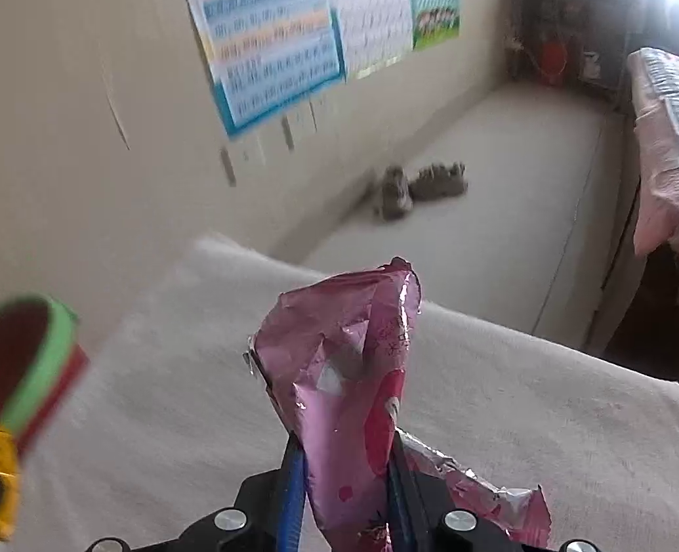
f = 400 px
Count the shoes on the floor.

Two shoes

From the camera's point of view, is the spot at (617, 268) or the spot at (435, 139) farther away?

the spot at (435, 139)

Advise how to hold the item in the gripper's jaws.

Keep a firm grip on the thin, crumpled wrapper so it doesn't slip out.

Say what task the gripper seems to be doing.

Picking up an empty wrapper

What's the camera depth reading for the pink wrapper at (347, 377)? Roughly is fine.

0.11 m

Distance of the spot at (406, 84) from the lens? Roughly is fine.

1.20 m

